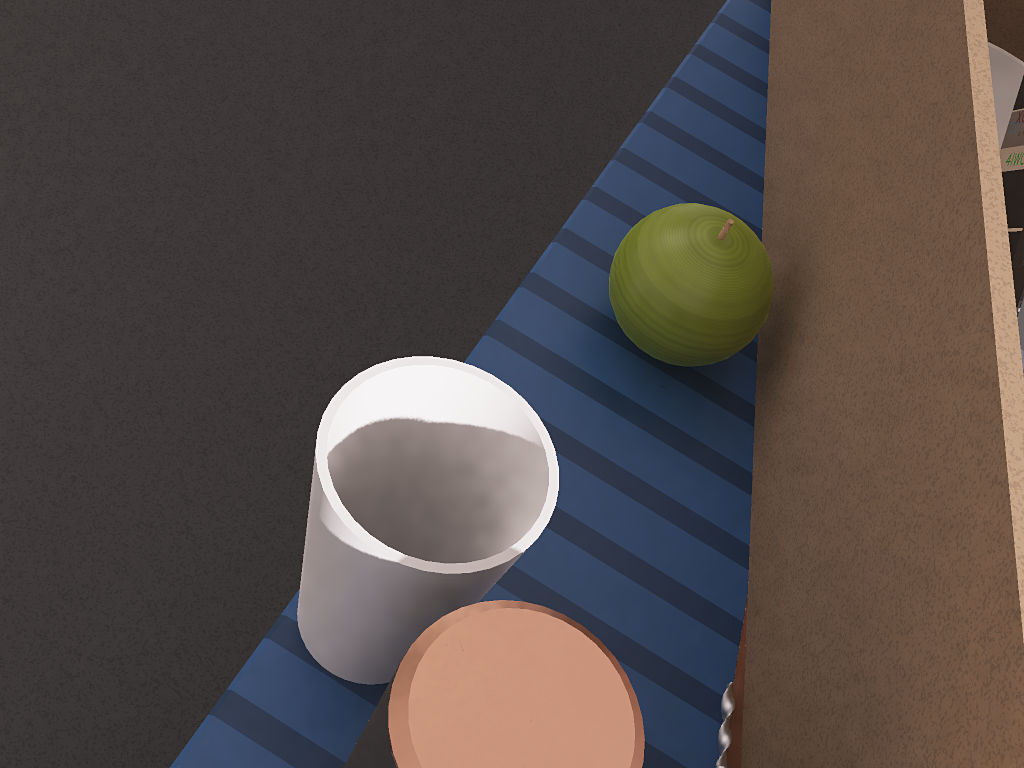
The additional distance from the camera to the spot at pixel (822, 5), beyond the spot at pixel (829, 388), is 5.5 in.
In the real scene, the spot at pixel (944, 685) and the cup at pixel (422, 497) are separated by 6.9 in, point to point.
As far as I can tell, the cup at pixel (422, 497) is 17.6 in from the camera.
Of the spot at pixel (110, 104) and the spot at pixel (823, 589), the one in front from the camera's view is the spot at pixel (823, 589).
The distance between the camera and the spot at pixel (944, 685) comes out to 13.9 in.
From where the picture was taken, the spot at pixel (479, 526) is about 17.0 in away.
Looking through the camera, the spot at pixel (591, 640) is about 13.7 in away.
